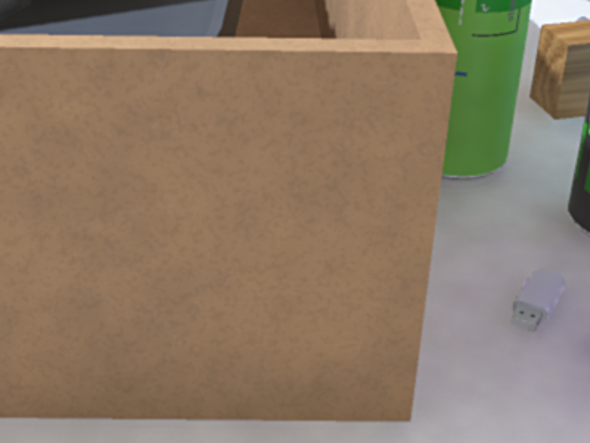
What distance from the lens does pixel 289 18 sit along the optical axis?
85.0cm

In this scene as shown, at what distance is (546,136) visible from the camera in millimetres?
707

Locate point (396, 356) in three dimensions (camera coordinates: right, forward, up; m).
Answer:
(0.041, 0.456, -0.055)

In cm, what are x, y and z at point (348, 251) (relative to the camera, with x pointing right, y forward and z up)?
(2.1, 42.7, -1.2)

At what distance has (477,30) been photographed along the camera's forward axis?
0.598 metres

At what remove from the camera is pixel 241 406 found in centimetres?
46.7

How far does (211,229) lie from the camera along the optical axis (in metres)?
0.419

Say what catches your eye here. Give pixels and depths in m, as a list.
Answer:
- can (486, 47): 0.604 m

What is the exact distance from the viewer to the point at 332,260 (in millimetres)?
429

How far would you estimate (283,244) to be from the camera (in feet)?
1.390

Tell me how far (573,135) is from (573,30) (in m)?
0.070

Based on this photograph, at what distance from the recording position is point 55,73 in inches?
15.00
